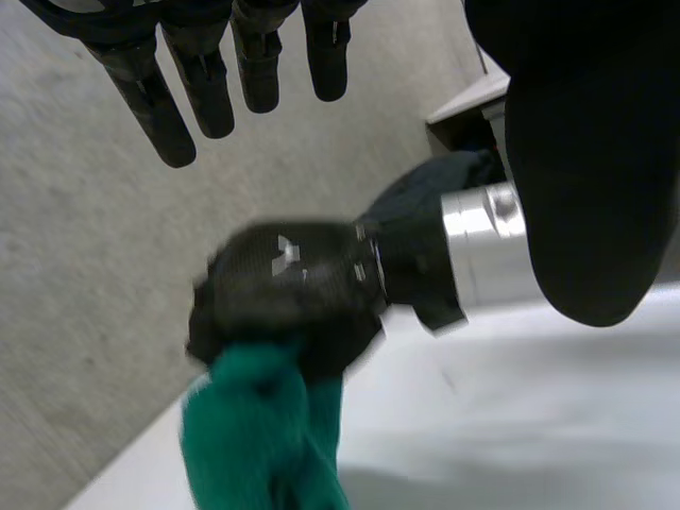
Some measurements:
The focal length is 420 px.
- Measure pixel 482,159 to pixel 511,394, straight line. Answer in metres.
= 0.453
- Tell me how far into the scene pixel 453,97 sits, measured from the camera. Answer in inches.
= 80.7
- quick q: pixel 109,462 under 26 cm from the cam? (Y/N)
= N.
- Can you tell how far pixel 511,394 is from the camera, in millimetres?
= 415
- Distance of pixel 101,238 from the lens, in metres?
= 0.694
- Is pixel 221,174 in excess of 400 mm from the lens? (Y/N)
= Y.
